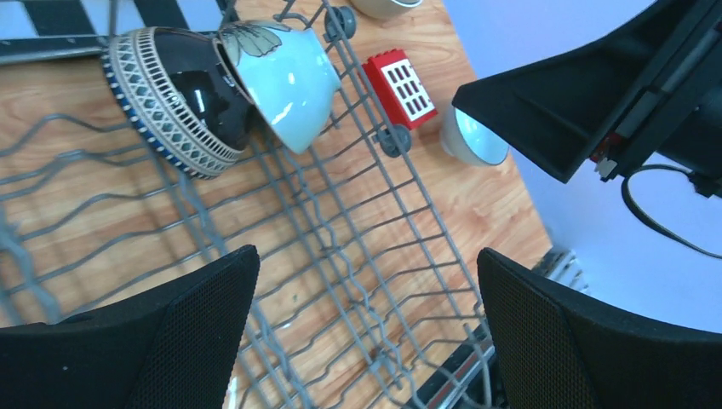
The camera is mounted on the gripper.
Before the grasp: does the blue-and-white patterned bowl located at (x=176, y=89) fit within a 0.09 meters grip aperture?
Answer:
Yes
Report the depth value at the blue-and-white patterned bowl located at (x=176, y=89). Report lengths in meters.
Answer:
About 0.221 meters
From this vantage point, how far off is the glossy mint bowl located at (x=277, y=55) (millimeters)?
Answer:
About 266 millimeters
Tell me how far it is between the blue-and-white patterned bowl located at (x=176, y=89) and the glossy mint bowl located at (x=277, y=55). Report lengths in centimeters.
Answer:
About 7.7 centimeters
